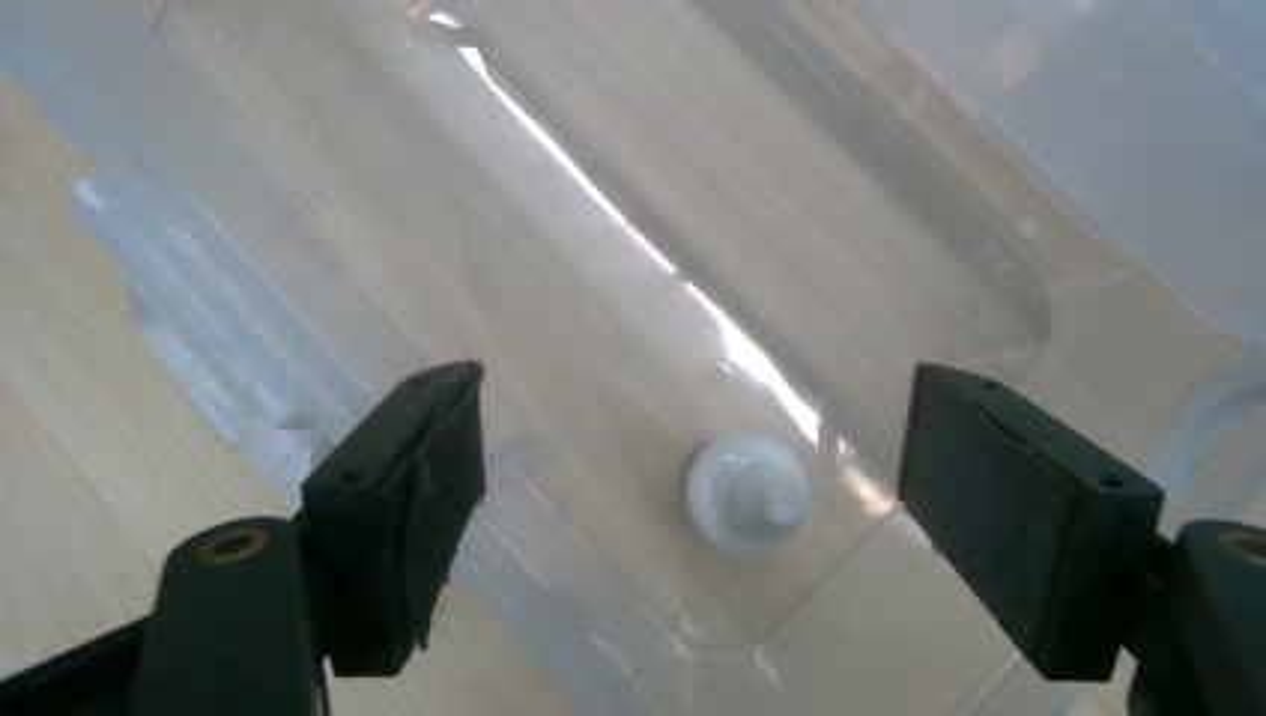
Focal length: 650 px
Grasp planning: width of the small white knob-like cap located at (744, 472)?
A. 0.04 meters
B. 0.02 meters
A
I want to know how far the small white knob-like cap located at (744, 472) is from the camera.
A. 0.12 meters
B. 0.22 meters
B
